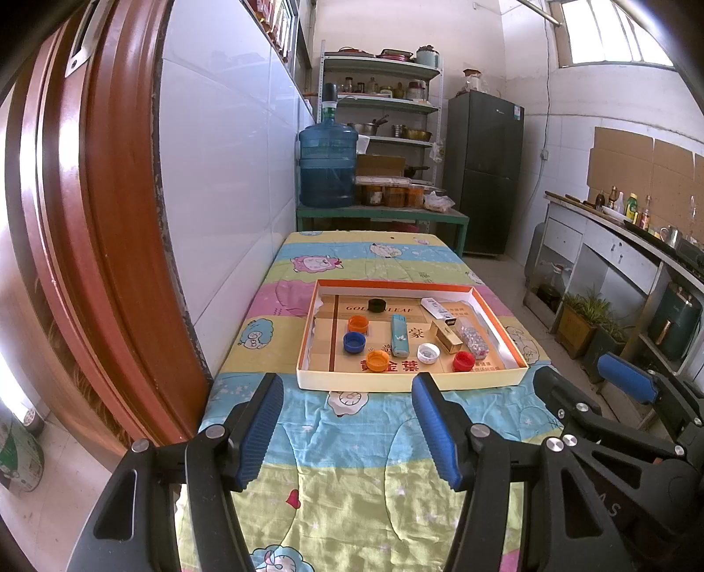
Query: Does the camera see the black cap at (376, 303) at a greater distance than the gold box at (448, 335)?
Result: Yes
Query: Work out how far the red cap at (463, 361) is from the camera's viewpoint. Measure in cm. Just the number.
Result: 35.0
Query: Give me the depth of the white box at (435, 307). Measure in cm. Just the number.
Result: 45.2
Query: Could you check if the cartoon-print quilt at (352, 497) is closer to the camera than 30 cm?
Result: Yes
